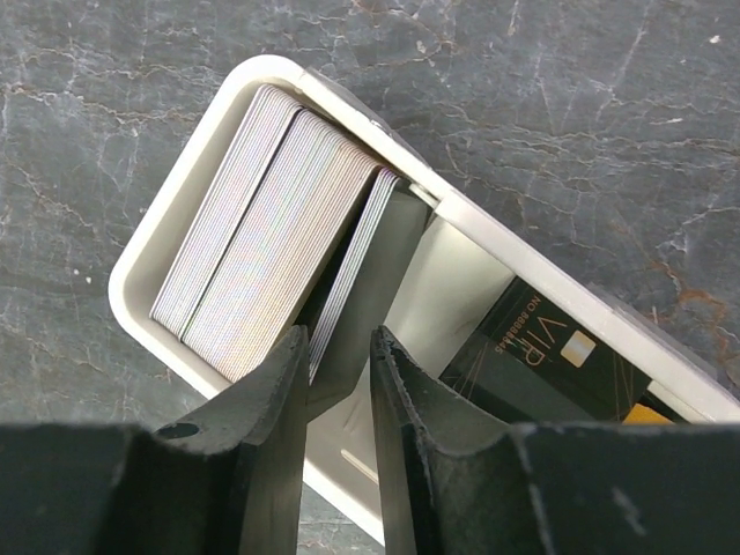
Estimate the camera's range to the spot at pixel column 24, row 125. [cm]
22.1 cm.
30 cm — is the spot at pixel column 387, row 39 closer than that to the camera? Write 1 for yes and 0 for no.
1
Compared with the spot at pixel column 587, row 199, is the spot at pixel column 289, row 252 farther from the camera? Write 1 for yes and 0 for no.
0
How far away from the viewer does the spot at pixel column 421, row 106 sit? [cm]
19.1 cm.
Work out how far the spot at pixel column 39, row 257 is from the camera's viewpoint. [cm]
23.0 cm.
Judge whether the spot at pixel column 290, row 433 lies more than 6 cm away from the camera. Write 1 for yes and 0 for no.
1
